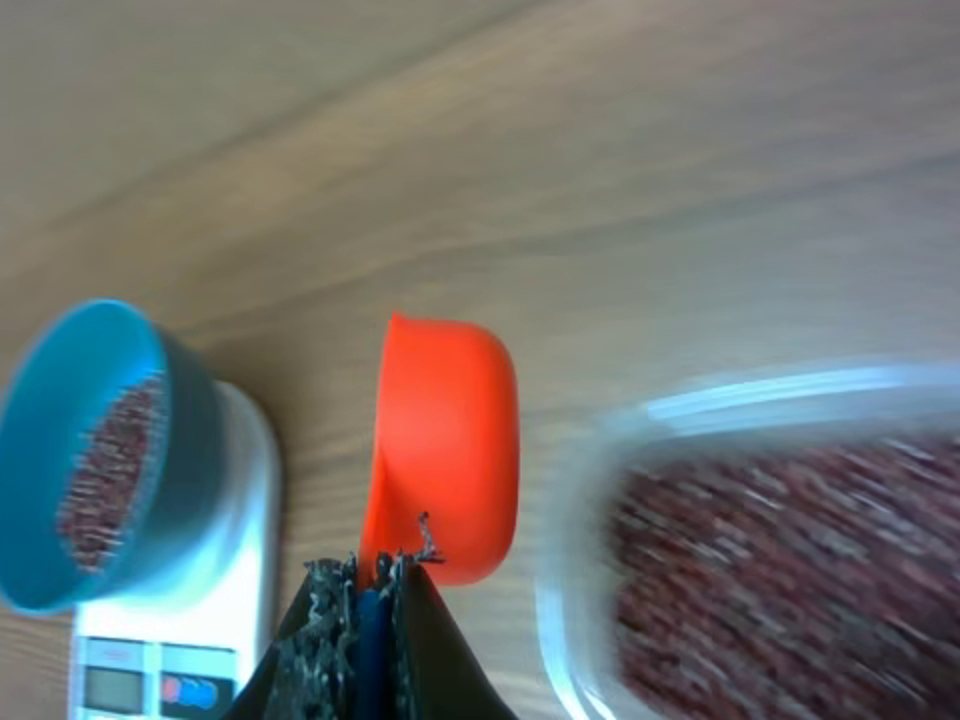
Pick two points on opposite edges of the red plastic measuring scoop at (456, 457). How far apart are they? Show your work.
True span ~ 3.1 cm
Opposite edges: (374, 448), (517, 465)
Span in the image = sqrt((517 - 374)**2 + (465 - 448)**2) = 144 px
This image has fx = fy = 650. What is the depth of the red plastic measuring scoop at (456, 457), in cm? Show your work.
Distance = focal length * true span / span in the image = 650 * 3.1 / 144 = 14.0 cm
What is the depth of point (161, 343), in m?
0.324
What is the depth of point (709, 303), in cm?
28.5
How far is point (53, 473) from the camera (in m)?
0.410
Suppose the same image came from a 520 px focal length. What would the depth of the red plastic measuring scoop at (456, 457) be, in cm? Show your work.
Distance = focal length * true span / span in the image = 520 * 3.1 / 144 = 11.2 cm
